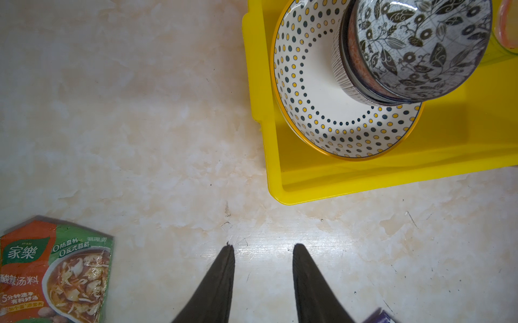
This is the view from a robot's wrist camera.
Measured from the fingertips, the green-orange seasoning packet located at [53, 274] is 30 centimetres away.
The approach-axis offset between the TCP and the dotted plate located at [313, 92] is 18 centimetres.
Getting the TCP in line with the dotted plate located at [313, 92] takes 7 centimetres to the right and 5 centimetres up.
